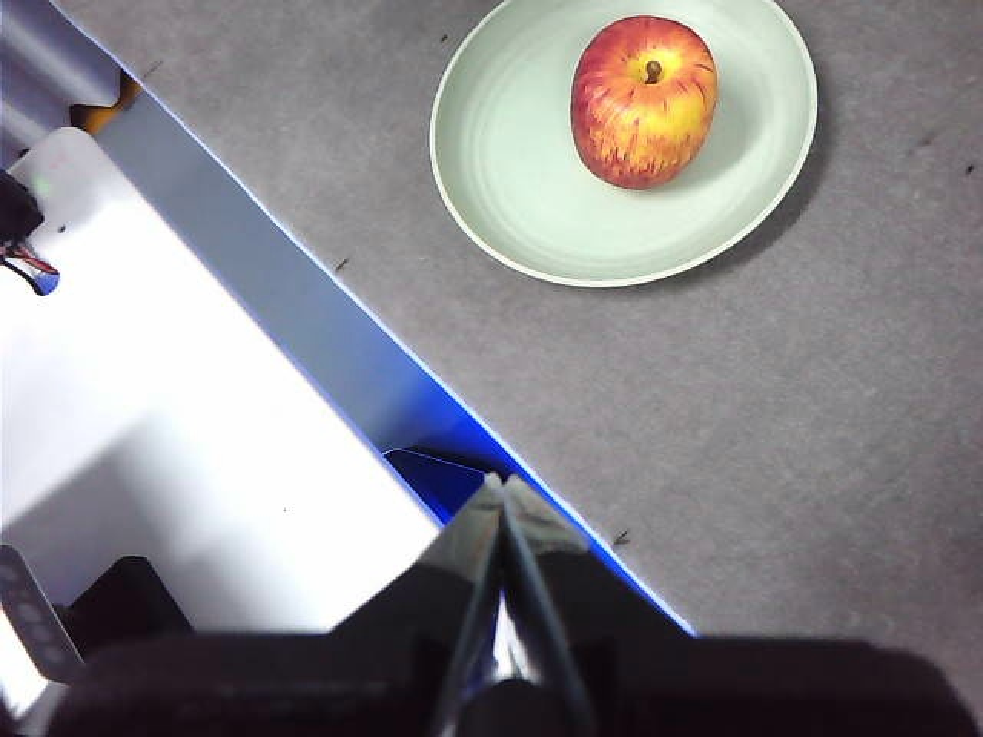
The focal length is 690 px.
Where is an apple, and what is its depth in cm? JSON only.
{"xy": [644, 100], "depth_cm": 31.1}
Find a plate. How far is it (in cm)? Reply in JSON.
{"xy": [522, 171], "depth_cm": 39.2}
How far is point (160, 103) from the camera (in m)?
0.47
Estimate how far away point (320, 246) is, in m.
0.41
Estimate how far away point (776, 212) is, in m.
0.35
